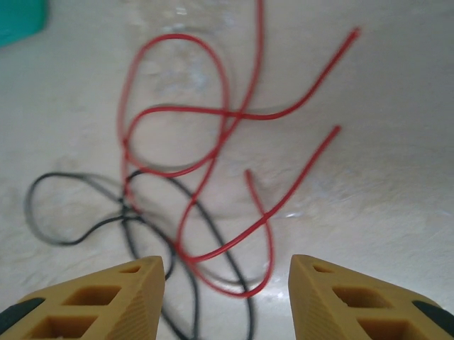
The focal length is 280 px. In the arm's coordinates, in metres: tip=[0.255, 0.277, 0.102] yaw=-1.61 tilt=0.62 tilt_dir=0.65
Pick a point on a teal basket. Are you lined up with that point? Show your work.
Teal basket: at (23, 17)
Where the gripper would land, going straight down: (286, 223)
Gap right in the picture ≈ -0.211 m
Gap up in the picture ≈ 0.161 m
Picture right, in the arm's axes = (cos(yaw), sin(yaw)) = (cos(-1.61), sin(-1.61)) = (-0.039, -0.999)
Picture up, in the arm's axes = (-sin(yaw), cos(yaw)) = (0.999, -0.039)
Move = gap right × picture right + gap up × picture up = -0.211 × (-0.039, -0.999) + 0.161 × (0.999, -0.039) = (0.169, 0.205) m
New position = tip + move = (0.255, 0.277) + (0.169, 0.205) = (0.424, 0.482) m
Distance to move = √(0.169² + 0.205²) = 0.266 m
Lined up (within 0.02 m)? 0.266 ≥ 0.02, so no
